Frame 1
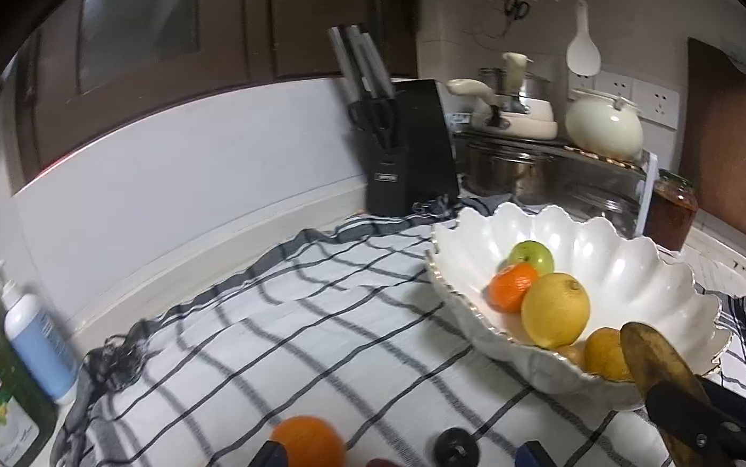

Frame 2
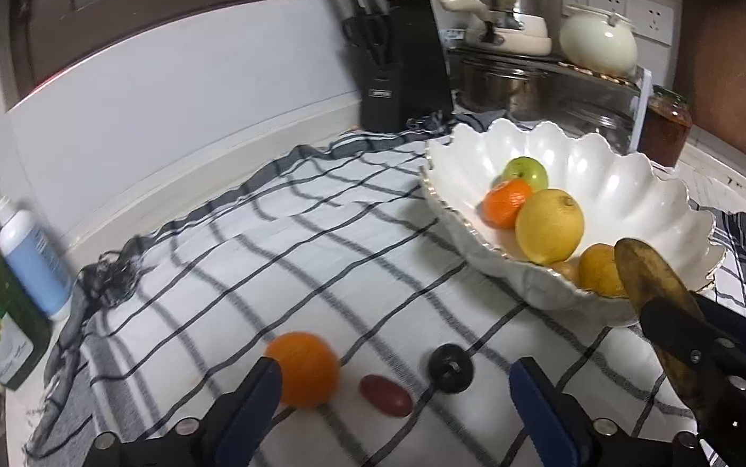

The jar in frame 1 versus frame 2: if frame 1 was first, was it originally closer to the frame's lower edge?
yes

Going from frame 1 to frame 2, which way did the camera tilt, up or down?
down

